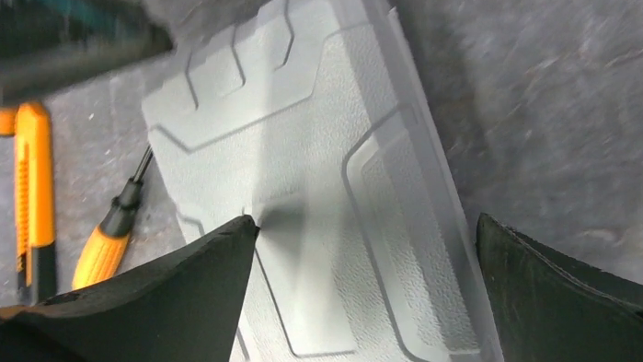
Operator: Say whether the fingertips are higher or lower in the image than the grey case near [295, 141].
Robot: lower
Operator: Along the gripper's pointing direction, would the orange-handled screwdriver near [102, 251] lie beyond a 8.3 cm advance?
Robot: no
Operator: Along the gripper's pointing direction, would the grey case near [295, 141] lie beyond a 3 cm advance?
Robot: no
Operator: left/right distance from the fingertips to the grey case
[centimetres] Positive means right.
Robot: -2.5
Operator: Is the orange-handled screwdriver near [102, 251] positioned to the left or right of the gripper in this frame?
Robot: left
